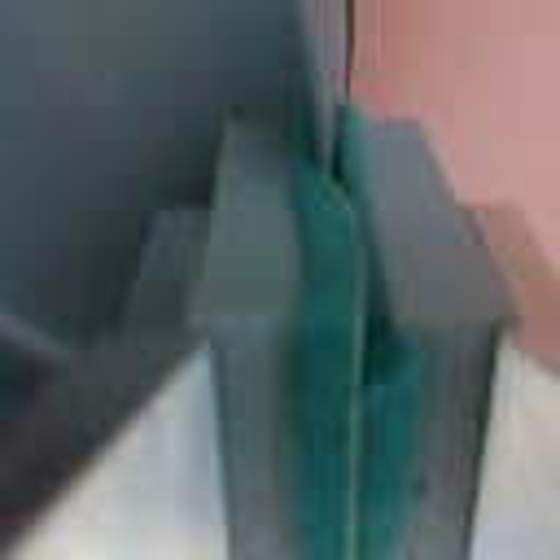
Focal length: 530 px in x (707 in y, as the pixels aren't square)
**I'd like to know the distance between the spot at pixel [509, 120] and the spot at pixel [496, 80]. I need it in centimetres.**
approximately 1.2 centimetres

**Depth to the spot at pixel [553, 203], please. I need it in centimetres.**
approximately 18.6 centimetres

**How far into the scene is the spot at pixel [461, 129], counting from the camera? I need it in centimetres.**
approximately 17.3 centimetres

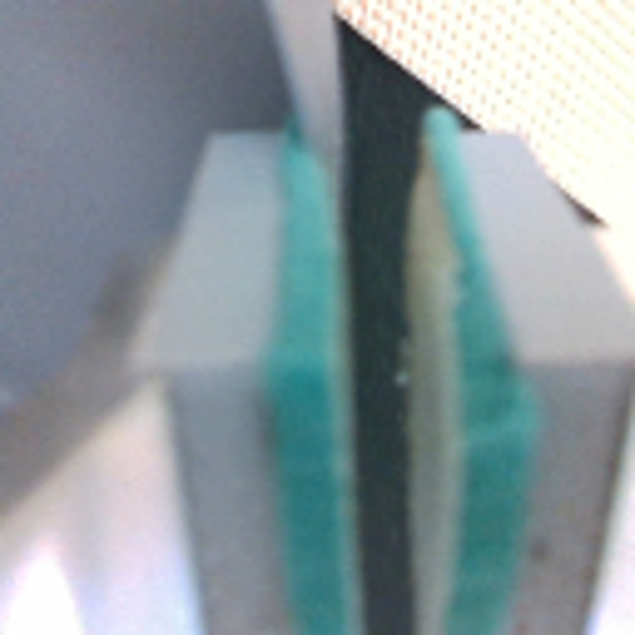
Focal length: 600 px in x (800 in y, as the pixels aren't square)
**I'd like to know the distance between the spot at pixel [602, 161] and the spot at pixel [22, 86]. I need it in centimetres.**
approximately 10.5 centimetres

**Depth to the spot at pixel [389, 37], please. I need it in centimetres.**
approximately 10.4 centimetres

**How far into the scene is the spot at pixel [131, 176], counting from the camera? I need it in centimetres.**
approximately 11.1 centimetres

